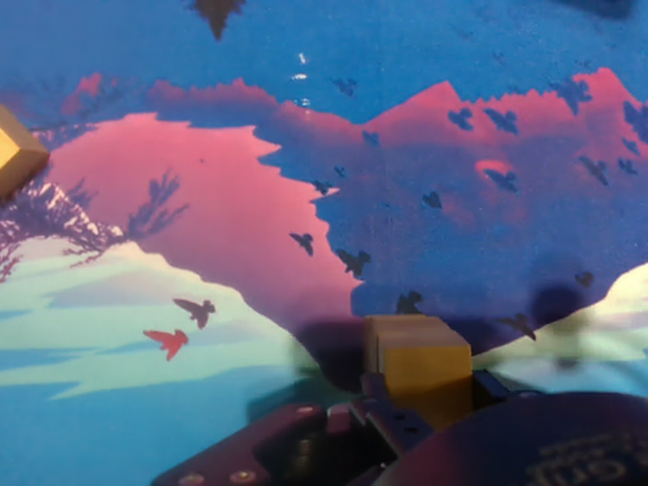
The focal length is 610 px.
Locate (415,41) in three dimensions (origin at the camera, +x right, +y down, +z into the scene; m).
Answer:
(0.042, -0.094, 0.285)

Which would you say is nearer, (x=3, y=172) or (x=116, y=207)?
(x=3, y=172)

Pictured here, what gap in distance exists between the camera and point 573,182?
0.957ft

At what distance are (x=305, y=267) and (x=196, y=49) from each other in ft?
0.372

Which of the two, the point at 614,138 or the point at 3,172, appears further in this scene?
the point at 614,138

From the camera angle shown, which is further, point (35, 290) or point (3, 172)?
point (35, 290)

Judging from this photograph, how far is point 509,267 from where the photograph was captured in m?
0.293

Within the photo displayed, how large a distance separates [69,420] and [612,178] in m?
0.283

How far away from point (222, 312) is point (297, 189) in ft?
0.226

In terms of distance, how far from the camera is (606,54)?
28.8 centimetres

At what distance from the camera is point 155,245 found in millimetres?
288

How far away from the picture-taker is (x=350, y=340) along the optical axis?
294 mm

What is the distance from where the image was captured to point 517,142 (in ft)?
0.950

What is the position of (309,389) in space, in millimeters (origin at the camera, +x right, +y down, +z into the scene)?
(-7, 71, 295)

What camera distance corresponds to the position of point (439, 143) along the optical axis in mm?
289

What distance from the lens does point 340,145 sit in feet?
0.943

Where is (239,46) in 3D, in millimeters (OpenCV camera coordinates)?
(-39, -91, 283)

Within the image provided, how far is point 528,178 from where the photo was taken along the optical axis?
11.45 inches

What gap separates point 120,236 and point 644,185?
0.819ft

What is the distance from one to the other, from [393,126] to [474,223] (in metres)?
0.060

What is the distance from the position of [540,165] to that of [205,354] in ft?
0.601
